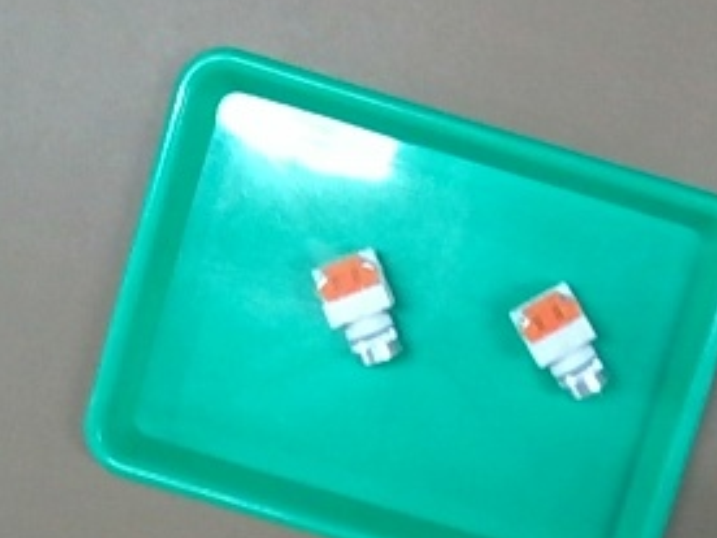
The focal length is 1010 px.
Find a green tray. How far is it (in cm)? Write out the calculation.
Position in the image: (450, 461)
Edges: (134, 248), (698, 420)
Size in pixels = √((698 - 134)² + (420 - 248)²) = 590 px
Actual size ≈ 33.6 cm
Distance from the camera = focal length × actual size / size in pixels = 1010 × 33.6 / 590 = 57.5 cm
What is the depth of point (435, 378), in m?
0.599
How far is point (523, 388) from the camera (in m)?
0.600
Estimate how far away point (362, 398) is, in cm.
60.0
